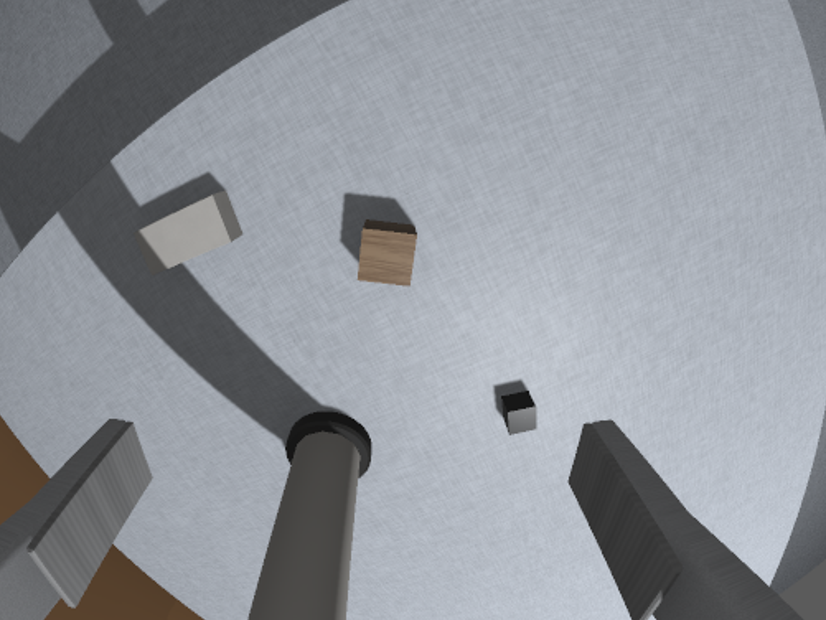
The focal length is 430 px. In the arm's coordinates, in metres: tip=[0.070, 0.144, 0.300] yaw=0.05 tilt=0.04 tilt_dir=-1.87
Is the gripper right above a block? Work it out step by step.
Block: at (386, 253)
Spot straight below the gripper: (382, 218)
Error right in the picture ≈ 0.003 m
Error up in the picture ≈ -0.019 m
Picture right, in the arm's axes = (cos(yaw), sin(yaw)) = (cos(0.05), sin(0.05)) = (0.999, 0.050)
Picture up, in the arm's axes = (-sin(yaw), cos(yaw)) = (-0.050, 0.999)
Move = error right × picture right + error up × picture up = 0.003 × (0.999, 0.050) + (-0.019) × (-0.050, 0.999) = (0.004, -0.019) m
Goal = tip + move = (0.070, 0.144) + (0.004, -0.019) = (0.074, 0.125) m
Length of the move = √(0.004² + (-0.019)²) = 0.019 m
Lined up (within 0.02 m)? 0.019 < 0.02, so yes
